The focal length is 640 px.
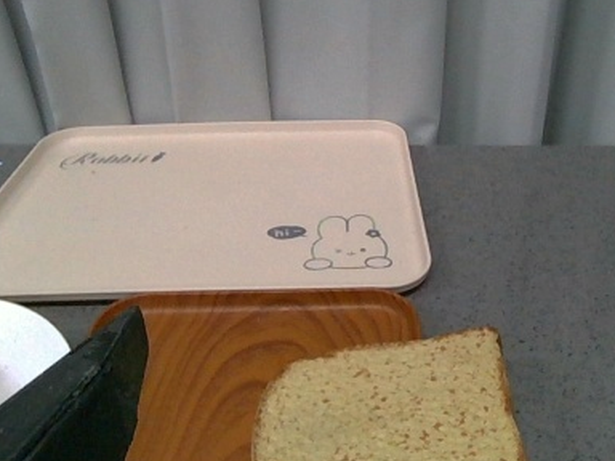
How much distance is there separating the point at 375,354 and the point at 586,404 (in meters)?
0.13

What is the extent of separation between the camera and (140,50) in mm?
642

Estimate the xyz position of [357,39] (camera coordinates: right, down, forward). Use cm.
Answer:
(5.0, -18.9, 61.4)

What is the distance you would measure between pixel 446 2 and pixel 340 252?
0.27m

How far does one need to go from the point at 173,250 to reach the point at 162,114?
0.21 meters

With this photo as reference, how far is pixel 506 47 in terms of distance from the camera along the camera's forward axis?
613 mm

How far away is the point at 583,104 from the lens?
0.66 metres

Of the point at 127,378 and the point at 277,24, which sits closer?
the point at 127,378

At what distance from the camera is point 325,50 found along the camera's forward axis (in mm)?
625

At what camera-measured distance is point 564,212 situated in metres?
0.54

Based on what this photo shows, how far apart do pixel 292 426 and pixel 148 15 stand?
0.44 metres

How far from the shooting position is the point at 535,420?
1.234 ft

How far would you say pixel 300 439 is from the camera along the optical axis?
0.35 m

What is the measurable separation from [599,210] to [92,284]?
1.393ft

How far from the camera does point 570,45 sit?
629 mm

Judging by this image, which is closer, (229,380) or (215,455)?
(215,455)

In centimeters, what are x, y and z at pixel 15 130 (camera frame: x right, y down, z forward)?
(-31.0, -10.7, 68.9)

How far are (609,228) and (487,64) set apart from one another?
211 millimetres

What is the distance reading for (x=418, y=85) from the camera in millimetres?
639

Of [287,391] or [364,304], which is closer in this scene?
[287,391]

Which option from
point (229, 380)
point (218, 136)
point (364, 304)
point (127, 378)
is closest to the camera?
point (127, 378)

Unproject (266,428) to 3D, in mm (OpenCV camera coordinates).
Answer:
(-22, 107, 358)

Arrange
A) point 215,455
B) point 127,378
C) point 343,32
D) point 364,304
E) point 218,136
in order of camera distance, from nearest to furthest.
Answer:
point 127,378 < point 215,455 < point 364,304 < point 343,32 < point 218,136
